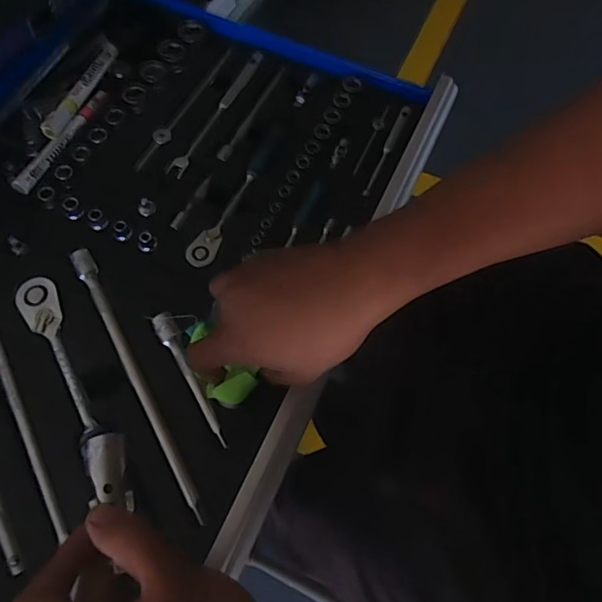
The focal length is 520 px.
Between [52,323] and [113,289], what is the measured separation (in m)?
0.053

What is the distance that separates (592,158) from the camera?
277mm

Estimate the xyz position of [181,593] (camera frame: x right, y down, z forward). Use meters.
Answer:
(-0.058, 0.142, 0.251)

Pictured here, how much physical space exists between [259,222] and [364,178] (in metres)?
0.113

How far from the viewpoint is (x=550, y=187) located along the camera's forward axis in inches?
11.33

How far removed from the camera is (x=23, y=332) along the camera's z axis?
41.0cm

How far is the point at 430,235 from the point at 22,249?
1.106 ft

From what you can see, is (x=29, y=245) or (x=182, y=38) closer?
(x=29, y=245)

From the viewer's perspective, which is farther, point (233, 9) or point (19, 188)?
point (233, 9)

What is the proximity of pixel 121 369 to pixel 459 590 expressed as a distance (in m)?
0.289

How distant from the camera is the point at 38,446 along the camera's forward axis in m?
0.370

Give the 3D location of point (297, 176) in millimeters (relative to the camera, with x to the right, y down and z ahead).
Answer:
(-4, -115, 480)

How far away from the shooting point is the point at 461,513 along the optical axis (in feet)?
1.226

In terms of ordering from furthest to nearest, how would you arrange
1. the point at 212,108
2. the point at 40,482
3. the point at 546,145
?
1. the point at 212,108
2. the point at 40,482
3. the point at 546,145

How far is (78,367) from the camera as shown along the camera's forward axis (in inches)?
15.75

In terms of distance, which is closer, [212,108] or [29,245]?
[29,245]

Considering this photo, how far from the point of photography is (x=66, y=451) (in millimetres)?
367

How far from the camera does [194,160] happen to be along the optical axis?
0.496m

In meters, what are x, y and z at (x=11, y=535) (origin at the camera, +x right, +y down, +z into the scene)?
(-0.187, 0.151, 0.335)

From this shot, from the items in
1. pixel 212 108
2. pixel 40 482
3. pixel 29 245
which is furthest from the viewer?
pixel 212 108

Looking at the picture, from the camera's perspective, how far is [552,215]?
29.3 cm

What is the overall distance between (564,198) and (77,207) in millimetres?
385

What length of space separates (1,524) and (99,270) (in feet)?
0.660
